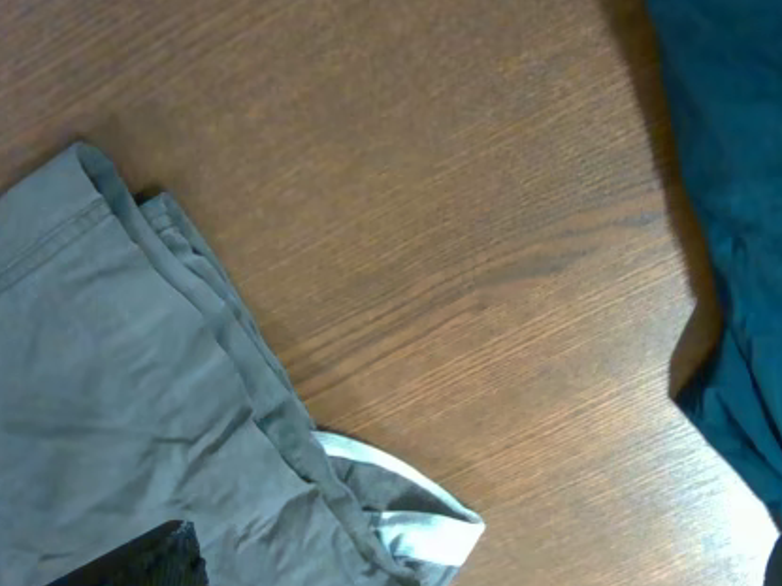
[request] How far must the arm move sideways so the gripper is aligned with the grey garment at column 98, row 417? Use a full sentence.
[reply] Compared with the fingertips, the grey garment at column 98, row 417 sits off to the side by 21.2 centimeters left.
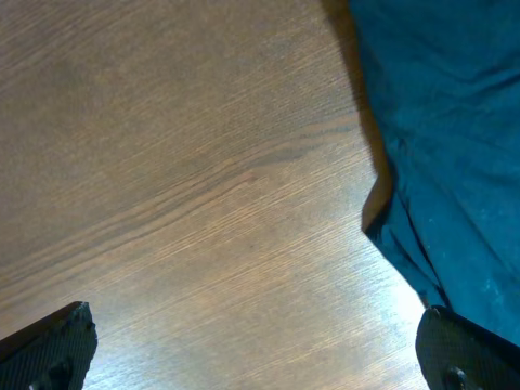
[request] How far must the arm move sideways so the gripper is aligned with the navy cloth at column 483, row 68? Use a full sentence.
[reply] Compared with the fingertips, the navy cloth at column 483, row 68 sits off to the side by 17.1 centimeters right.
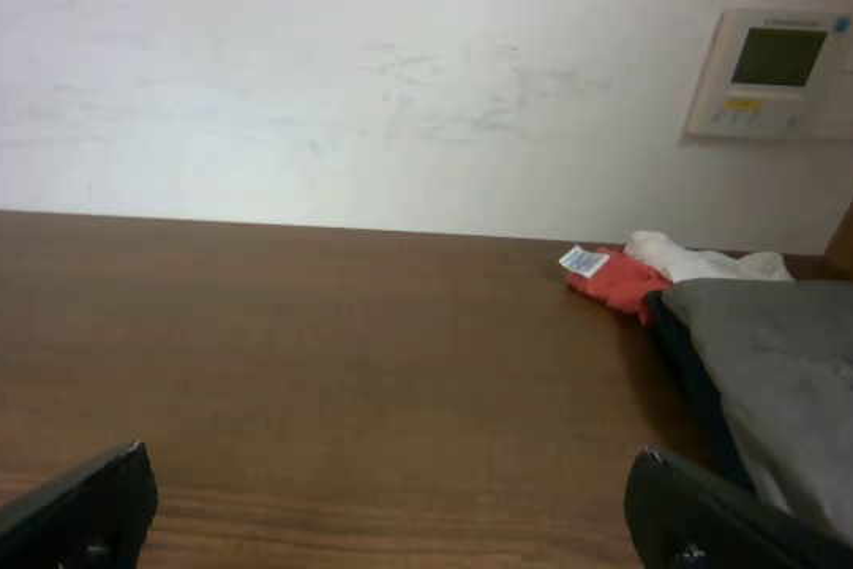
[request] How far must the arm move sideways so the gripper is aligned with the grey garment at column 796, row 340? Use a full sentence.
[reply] Compared with the fingertips, the grey garment at column 796, row 340 sits off to the side by 29.1 centimeters right.
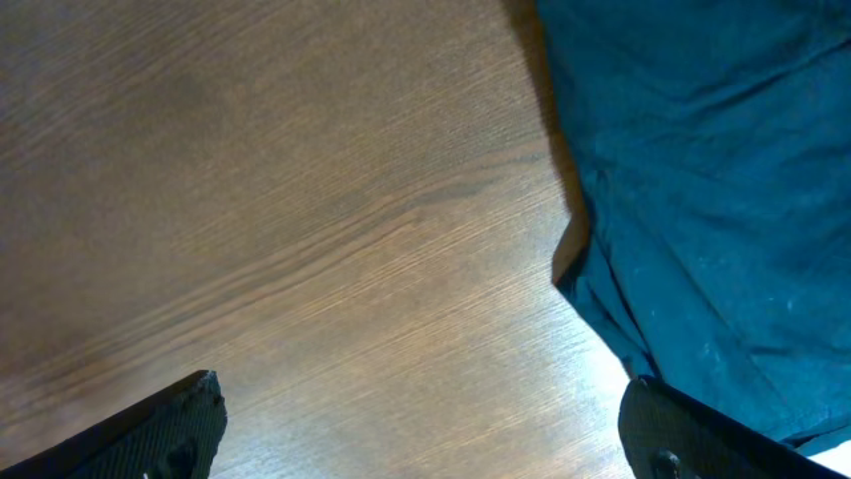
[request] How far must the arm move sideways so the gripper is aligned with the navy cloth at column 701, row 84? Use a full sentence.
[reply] Compared with the fingertips, the navy cloth at column 701, row 84 sits off to the side by 17.1 centimeters right.
